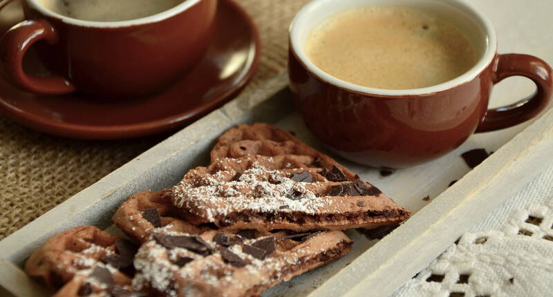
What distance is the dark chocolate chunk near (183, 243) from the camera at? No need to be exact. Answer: About 32 centimetres
